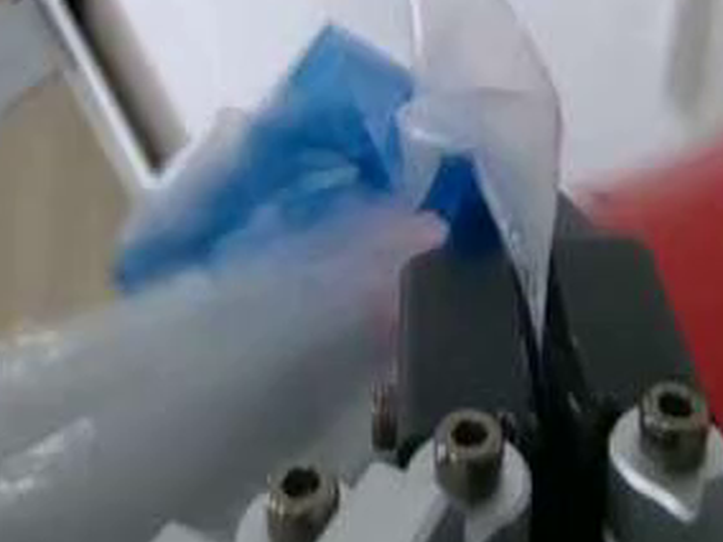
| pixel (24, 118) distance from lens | 2360 millimeters. |
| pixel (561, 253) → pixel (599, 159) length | 456 millimeters. |
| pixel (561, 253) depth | 118 millimeters. |
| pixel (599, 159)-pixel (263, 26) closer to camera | Pixel (599, 159). |
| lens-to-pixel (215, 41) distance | 900 millimeters. |
